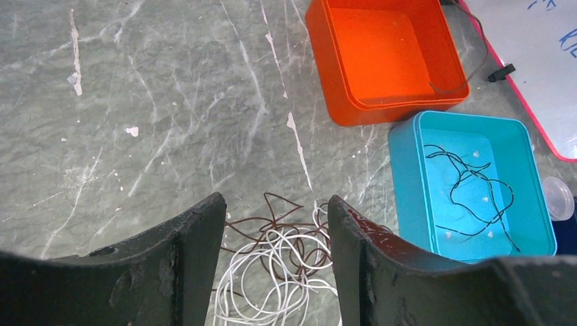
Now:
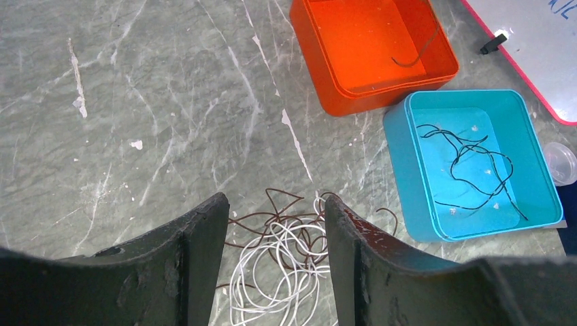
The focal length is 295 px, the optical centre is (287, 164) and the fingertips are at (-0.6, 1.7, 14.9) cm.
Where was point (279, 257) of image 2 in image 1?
[271, 266]
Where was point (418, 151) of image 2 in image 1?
[422, 170]
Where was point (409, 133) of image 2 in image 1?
[416, 151]
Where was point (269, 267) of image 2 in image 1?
[258, 276]
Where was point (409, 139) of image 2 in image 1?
[414, 157]
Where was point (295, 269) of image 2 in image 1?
[286, 280]
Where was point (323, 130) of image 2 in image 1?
[328, 138]
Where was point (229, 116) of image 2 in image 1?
[233, 113]
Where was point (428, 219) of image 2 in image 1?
[426, 239]
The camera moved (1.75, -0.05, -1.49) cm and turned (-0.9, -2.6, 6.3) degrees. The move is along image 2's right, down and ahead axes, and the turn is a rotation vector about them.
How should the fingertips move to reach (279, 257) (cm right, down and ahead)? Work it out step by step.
Match in image 1: (271, 266)
Lens distortion: small
Without the rotation = (271, 266) rotated by (0.9, 2.6, -6.3) degrees = (295, 261)
Parallax in x = 295 - 279 = 16 px
Pixels from centre = 295 - 287 = 8 px
Depth = (focal length * move right - pixels from centre * move ahead) / parallax = (295 * 1.75 - 8 * (-1.49)) / 16 = (516.25 - (-11.92)) / 16 = 528.17 / 16 = 33.0 cm
Right of the camera = (x - centre x) * depth / focal length = (279 - 287) * 33.0 / 295 = -0.9 cm
Down from the camera = (y - centre y) * depth / focal length = (257 - 164) * 33.0 / 295 = 10.4 cm
Offset = (right, down, depth) - fingertips = (-0.9, 10.4, 33.0) - (-0.6, 1.7, 14.9) = (-0.3, 8.7, 18.1) cm
Would the fingertips close on that exact spot? no
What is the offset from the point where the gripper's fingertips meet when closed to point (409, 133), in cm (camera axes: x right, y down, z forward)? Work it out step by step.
Match in image 1: (416, 151)
Lens distortion: small
Without the rotation = (416, 151) rotated by (0.9, 2.6, -6.3) degrees = (430, 131)
Parallax in x = 430 - 409 = 21 px
Pixels from centre = 430 - 287 = 143 px
Depth = (focal length * move right - pixels from centre * move ahead) / parallax = (295 * 1.75 - 143 * (-1.49)) / 21 = (516.25 - (-213.07)) / 21 = 729.32 / 21 = 34.7 cm
Right of the camera ≈ 14.5 cm
Down from the camera ≈ -3.7 cm
Offset = (right, down, depth) - fingertips = (14.5, -3.7, 34.7) - (-0.6, 1.7, 14.9) = (15.1, -5.4, 19.8) cm
Would the fingertips close on that exact spot? no
